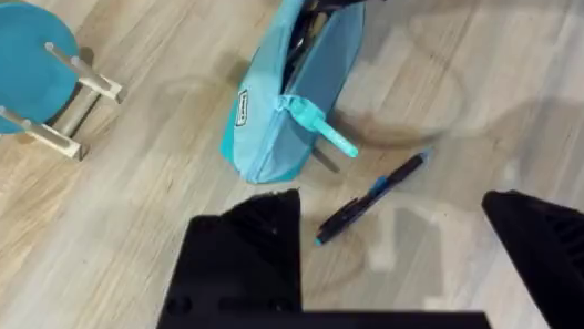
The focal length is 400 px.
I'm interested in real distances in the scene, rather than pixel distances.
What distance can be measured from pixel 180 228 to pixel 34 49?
19.8 centimetres

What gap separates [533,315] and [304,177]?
24.7 cm

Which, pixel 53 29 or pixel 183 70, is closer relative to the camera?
pixel 53 29

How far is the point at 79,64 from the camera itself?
0.347m

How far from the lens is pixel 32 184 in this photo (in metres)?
0.392

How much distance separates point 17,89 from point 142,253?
17.8 cm

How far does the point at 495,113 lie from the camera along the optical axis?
0.409 metres

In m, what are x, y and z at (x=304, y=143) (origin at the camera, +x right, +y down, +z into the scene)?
(0.011, -0.018, 0.353)

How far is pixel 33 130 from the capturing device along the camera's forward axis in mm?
337

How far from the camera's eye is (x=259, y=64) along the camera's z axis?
1.099ft

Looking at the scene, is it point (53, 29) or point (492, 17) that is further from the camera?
point (492, 17)

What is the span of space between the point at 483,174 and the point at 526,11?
19.3 cm

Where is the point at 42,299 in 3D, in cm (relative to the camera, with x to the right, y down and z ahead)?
(-22.5, 12.2, 36.8)

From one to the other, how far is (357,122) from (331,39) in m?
0.093

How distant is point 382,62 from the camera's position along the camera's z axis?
422mm

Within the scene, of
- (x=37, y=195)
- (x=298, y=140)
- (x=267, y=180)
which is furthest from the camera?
(x=37, y=195)

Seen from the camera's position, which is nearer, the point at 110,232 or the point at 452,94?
the point at 110,232

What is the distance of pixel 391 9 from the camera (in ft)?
1.429

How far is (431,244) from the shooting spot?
0.379 meters

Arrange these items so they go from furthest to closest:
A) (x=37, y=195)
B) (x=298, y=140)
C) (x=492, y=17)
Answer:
(x=492, y=17) > (x=37, y=195) > (x=298, y=140)

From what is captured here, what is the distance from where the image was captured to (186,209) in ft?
1.269

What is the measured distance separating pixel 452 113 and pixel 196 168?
0.864ft

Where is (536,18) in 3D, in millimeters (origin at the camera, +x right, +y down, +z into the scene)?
(266, -159, 434)
